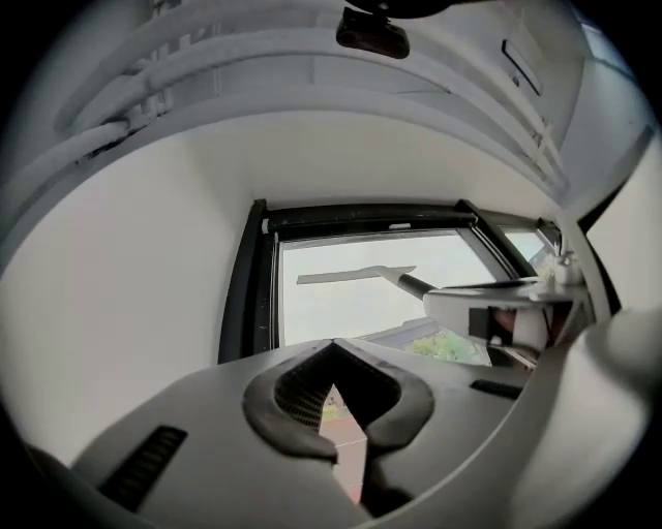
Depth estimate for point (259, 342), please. Approximately 23.4 centimeters.
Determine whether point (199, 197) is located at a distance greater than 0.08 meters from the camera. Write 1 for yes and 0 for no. 1
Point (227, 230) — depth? 28.9 centimeters or so.
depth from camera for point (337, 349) The camera is 9.6 centimeters from point (337, 349).
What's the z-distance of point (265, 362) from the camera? Roughly 7.2 centimeters.
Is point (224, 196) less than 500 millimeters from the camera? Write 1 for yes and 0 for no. 1
